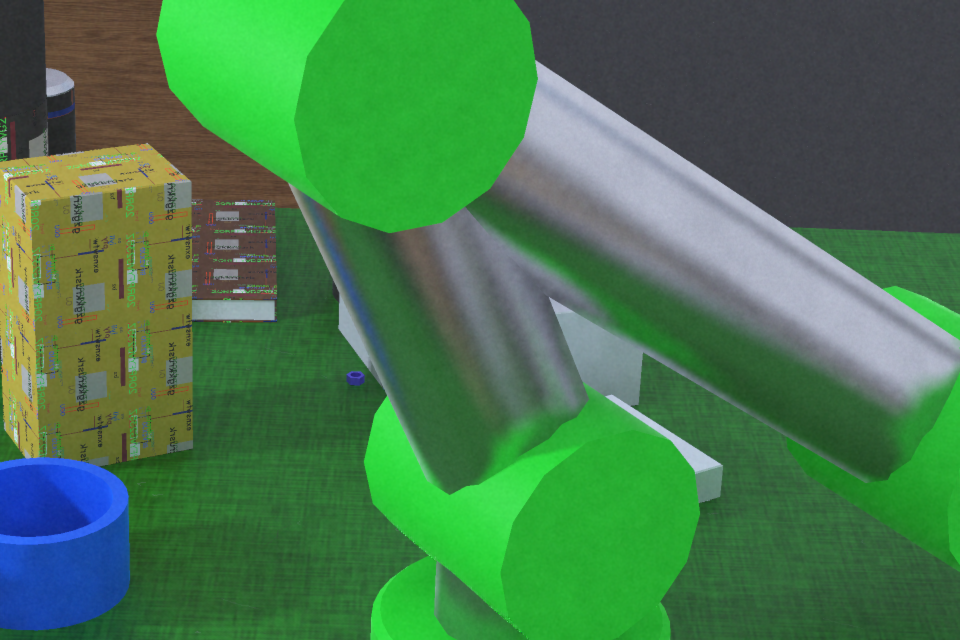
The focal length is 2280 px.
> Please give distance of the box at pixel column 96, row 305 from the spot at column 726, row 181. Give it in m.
Approximately 2.51m
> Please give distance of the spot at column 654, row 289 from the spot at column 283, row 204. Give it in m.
Approximately 1.81m
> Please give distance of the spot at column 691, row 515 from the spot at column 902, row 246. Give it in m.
Approximately 0.65m
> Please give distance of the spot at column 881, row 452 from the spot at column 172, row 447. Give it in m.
Approximately 0.43m
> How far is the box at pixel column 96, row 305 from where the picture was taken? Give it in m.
Approximately 1.24m
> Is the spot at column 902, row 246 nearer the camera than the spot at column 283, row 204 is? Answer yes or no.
Yes
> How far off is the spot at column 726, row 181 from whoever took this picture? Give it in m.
Approximately 3.67m
